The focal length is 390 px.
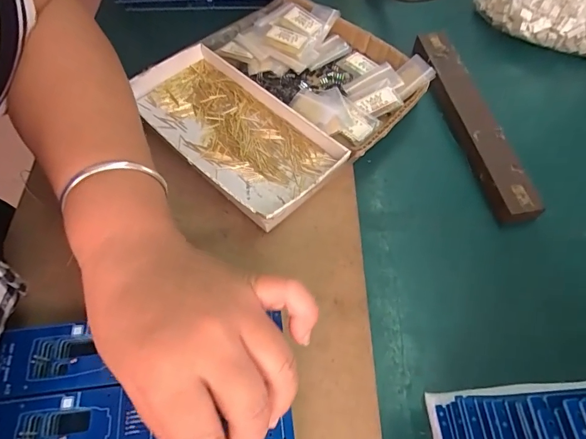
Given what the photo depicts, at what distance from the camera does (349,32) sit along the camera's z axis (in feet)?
1.230

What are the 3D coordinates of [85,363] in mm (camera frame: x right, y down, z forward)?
(-124, 86, 237)

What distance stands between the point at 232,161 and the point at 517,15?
0.314 metres

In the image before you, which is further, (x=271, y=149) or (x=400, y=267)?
(x=271, y=149)

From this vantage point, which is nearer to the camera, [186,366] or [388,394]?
[186,366]

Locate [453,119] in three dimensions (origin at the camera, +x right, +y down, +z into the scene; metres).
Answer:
(0.142, -0.088, 0.348)

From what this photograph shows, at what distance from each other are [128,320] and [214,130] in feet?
0.663

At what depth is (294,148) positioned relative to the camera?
332 mm

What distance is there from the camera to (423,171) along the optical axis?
32.7cm

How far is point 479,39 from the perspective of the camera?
0.440 m

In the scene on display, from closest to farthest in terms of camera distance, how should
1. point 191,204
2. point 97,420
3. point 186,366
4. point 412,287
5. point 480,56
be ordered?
point 186,366
point 97,420
point 412,287
point 191,204
point 480,56

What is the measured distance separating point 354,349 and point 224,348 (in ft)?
0.370

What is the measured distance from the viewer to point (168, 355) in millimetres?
165

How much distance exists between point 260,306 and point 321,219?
0.122 metres

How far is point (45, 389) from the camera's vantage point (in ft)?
0.747

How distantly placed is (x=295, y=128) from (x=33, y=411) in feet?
0.870

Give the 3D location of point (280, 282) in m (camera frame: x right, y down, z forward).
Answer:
(-0.006, 0.031, 0.196)

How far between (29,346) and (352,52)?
346mm

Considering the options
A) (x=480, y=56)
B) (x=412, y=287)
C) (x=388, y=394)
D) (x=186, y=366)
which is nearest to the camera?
(x=186, y=366)

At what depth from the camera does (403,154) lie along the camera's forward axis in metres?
0.339

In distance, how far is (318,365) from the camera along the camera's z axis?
25.4 cm

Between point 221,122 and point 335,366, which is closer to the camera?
point 335,366

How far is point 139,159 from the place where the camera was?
0.236 metres
